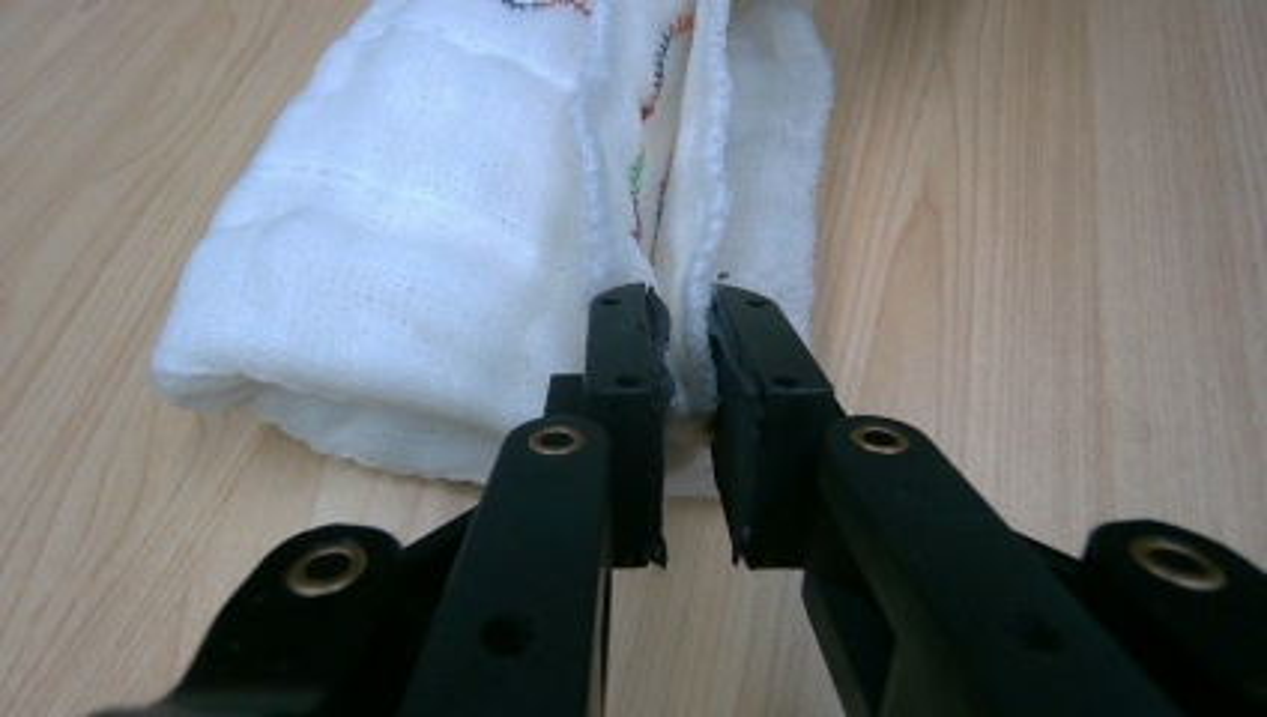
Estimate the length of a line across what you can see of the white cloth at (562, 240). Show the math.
True size: about 13.2 cm
Edge pixels: (204, 240), (811, 240)
Apparent size = 811 - 204 = 607 px
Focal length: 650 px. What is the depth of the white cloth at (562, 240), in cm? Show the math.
Depth = focal length * true size / apparent size = 650 * 13.2 / 607 = 14.1 cm
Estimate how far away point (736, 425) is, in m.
0.088
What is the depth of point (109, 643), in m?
0.130
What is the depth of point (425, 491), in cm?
13.9
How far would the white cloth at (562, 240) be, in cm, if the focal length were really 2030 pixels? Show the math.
Depth = focal length * true size / apparent size = 2030 * 13.2 / 607 = 44.1 cm
